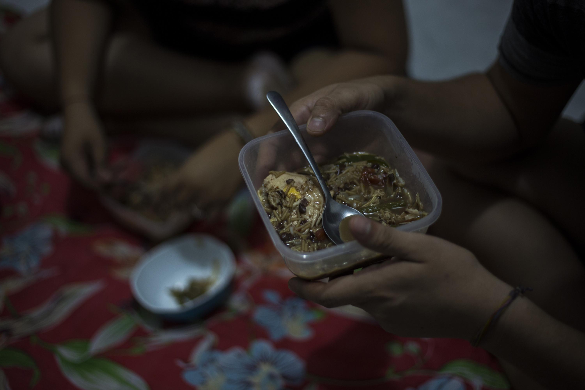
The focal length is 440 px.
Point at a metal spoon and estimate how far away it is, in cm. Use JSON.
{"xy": [330, 204], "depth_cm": 32.9}
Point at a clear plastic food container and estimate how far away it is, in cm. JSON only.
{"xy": [323, 151], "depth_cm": 38.0}
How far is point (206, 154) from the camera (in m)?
0.54
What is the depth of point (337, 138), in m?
0.38
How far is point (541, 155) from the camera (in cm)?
44.8
